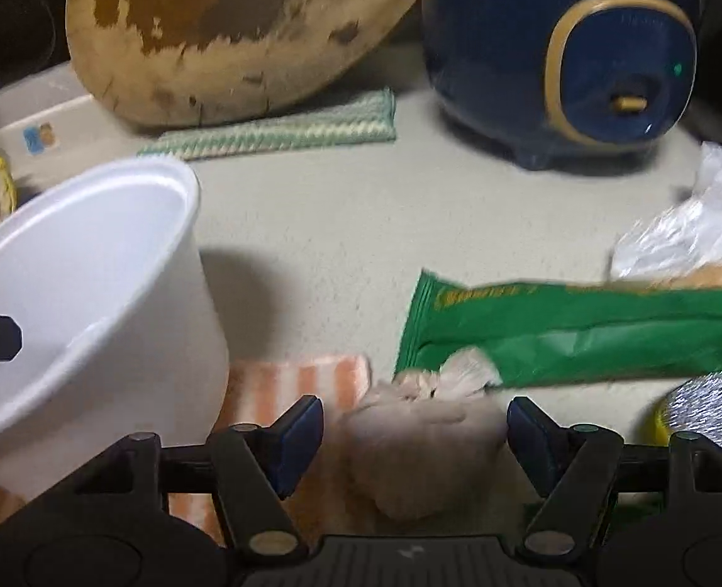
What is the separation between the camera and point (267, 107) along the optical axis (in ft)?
1.312

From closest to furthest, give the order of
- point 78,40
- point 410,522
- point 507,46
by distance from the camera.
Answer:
point 410,522
point 507,46
point 78,40

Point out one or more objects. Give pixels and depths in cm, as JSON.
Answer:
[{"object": "bowl", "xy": [90, 260], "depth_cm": 20.7}, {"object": "blue rice cooker", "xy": [556, 38], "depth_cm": 22.1}, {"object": "orange striped cloth", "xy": [286, 379], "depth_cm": 19.8}, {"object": "pale garlic bulb", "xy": [424, 461], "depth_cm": 14.0}, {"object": "long green wrapper", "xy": [657, 323], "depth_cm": 14.9}]

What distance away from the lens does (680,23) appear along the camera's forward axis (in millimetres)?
202

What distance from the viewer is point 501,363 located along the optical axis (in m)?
0.172

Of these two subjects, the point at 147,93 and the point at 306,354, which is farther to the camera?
the point at 147,93

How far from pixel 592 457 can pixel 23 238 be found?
24.7 centimetres

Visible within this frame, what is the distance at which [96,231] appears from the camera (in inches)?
7.94

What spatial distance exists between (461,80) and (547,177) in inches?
3.68

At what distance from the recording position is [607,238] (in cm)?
25.5

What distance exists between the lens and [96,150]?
47.1cm

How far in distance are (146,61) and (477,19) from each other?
12.66 inches

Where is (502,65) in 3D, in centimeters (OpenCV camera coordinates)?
(8.6, -14.3, 25.8)

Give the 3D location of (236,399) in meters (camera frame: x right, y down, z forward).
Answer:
(-0.054, 0.045, 0.192)

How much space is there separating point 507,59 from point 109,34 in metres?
0.394

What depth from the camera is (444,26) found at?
283 millimetres

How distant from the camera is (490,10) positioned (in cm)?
24.3

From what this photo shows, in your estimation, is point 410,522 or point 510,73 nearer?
point 410,522
